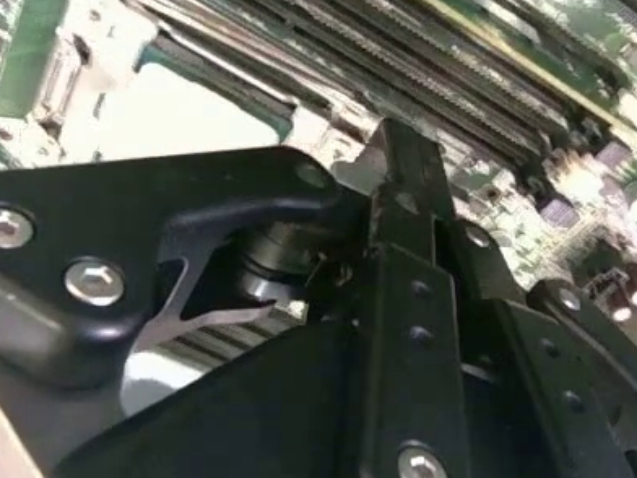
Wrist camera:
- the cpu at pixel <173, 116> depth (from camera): 171 mm.
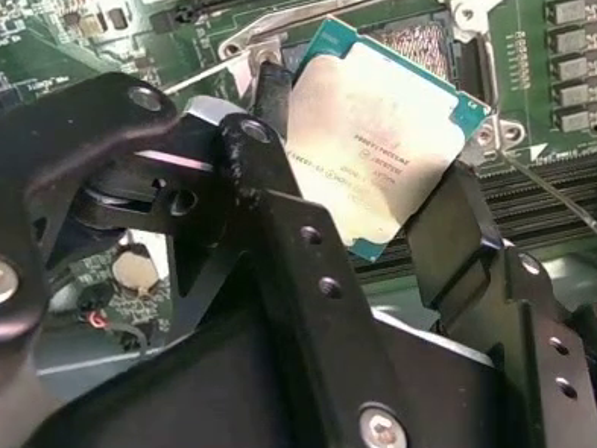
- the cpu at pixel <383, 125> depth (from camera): 139 mm.
